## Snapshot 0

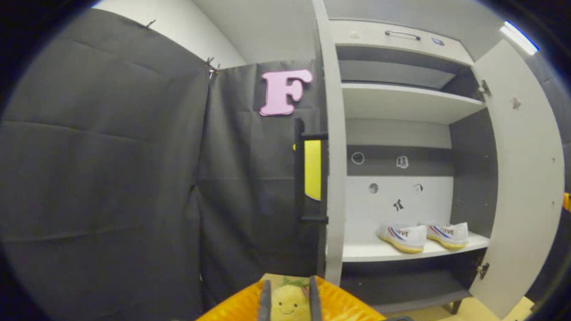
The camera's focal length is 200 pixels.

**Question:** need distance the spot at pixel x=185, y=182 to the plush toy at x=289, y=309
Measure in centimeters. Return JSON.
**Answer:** {"value_cm": 88.5}

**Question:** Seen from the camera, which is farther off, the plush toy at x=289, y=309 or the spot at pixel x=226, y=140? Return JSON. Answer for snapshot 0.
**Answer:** {"value": "spot at pixel x=226, y=140"}

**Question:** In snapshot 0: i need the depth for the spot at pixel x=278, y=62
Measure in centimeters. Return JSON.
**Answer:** {"value_cm": 118.1}

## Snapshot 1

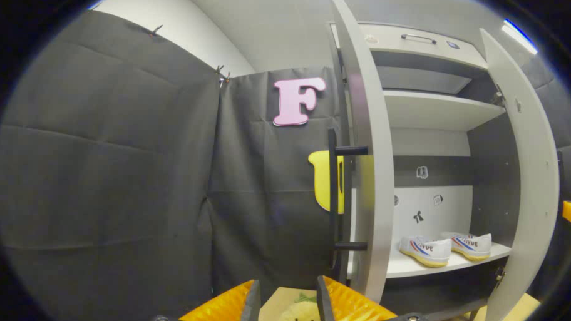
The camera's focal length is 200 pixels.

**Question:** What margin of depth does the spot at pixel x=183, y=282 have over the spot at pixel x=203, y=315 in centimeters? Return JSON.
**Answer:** {"value_cm": 69.3}

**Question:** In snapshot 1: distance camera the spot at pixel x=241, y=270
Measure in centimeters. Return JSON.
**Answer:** {"value_cm": 100.0}

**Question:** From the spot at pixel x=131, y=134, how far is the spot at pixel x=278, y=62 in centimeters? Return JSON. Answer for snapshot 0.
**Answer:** {"value_cm": 98.7}

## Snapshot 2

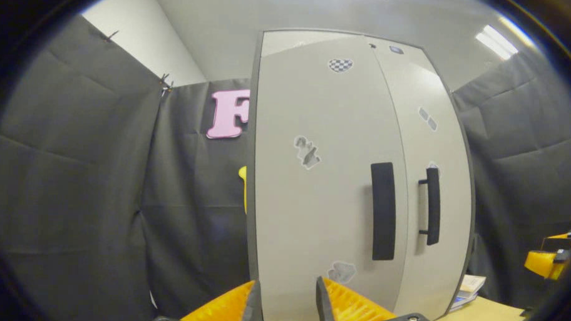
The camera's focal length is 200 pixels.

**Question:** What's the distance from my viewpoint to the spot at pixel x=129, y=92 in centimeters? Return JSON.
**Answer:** {"value_cm": 77.0}

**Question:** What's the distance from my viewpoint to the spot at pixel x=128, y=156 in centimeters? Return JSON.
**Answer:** {"value_cm": 79.8}

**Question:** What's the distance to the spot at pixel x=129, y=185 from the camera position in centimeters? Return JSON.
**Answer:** {"value_cm": 79.2}

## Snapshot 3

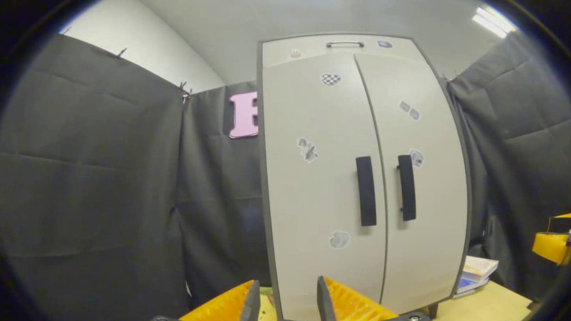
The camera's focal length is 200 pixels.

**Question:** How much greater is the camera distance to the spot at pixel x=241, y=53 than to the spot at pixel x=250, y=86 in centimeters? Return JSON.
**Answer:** {"value_cm": 94.3}

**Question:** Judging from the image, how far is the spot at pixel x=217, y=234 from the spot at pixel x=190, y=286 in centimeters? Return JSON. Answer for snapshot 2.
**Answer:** {"value_cm": 42.4}

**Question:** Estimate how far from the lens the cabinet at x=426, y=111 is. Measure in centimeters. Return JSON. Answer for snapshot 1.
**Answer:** {"value_cm": 50.5}

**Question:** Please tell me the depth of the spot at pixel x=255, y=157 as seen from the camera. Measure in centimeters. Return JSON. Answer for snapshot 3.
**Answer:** {"value_cm": 116.4}

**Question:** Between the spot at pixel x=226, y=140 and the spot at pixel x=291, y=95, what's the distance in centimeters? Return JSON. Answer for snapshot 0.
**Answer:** {"value_cm": 48.4}

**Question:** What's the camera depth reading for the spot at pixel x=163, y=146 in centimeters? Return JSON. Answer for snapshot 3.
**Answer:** {"value_cm": 104.9}

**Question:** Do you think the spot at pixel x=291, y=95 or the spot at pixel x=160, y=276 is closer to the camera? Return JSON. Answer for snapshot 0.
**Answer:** {"value": "spot at pixel x=160, y=276"}

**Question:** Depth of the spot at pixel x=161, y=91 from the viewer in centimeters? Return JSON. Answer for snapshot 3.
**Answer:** {"value_cm": 103.9}

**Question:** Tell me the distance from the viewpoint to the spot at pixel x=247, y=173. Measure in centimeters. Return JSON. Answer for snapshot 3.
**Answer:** {"value_cm": 114.5}

